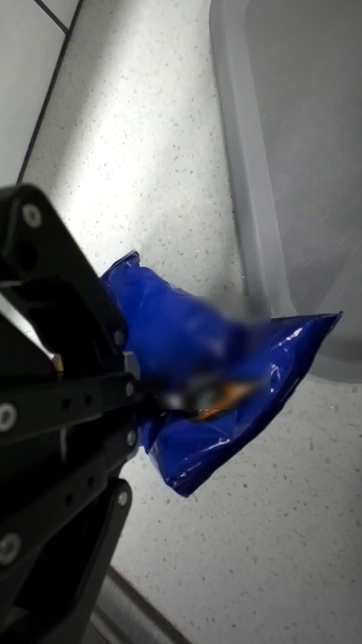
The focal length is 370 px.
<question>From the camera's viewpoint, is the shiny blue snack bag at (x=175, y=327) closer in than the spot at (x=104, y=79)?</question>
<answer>yes</answer>
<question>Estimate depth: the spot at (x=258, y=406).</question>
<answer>14.2cm</answer>
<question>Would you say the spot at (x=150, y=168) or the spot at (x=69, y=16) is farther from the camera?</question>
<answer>the spot at (x=69, y=16)</answer>
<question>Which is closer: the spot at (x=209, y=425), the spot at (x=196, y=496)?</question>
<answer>the spot at (x=209, y=425)</answer>
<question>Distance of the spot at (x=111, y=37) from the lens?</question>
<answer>32.7cm</answer>
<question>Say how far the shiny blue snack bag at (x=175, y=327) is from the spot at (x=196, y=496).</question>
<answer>13.1cm</answer>
